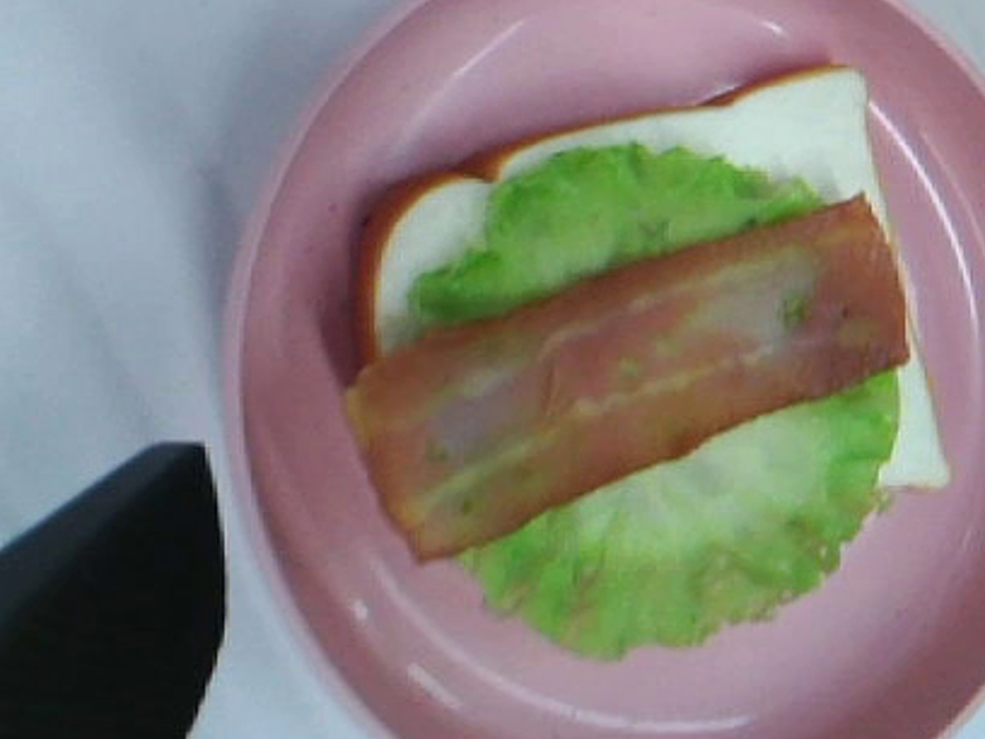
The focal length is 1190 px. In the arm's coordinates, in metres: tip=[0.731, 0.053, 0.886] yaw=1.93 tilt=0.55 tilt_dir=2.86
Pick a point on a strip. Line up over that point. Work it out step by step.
Strip: at (508, 416)
Spot straight below the gripper: (383, 405)
Error right in the picture ≈ 0.025 m
Error up in the picture ≈ -0.003 m
Picture right, in the arm's axes = (cos(yaw), sin(yaw)) = (cos(1.93), sin(1.93)) = (-0.352, 0.936)
Picture up, in the arm's axes = (-sin(yaw), cos(yaw)) = (-0.936, -0.352)
Move = error right × picture right + error up × picture up = 0.025 × (-0.352, 0.936) + (-0.003) × (-0.936, -0.352) = (-0.006, 0.024) m
Goal = tip + move = (0.731, 0.053) + (-0.006, 0.024) = (0.725, 0.077) m
Length of the move = √((-0.006)² + 0.024²) = 0.025 m
Lined up before moving (within 0.02 m)? 0.025 ≥ 0.02, so no
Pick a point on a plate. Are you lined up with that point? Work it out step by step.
Plate: at (759, 730)
Spot straight below the gripper: (383, 405)
Error right in the picture ≈ 0.095 m
Error up in the picture ≈ -0.080 m
Picture right, in the arm's axes = (cos(yaw), sin(yaw)) = (cos(1.93), sin(1.93)) = (-0.352, 0.936)
Picture up, in the arm's axes = (-sin(yaw), cos(yaw)) = (-0.936, -0.352)
Move = error right × picture right + error up × picture up = 0.095 × (-0.352, 0.936) + (-0.080) × (-0.936, -0.352) = (0.041, 0.117) m
Goal = tip + move = (0.731, 0.053) + (0.041, 0.117) = (0.772, 0.170) m
Length of the move = √(0.041² + 0.117²) = 0.124 m
Lined up (within 0.02 m)? 0.124 ≥ 0.02, so no
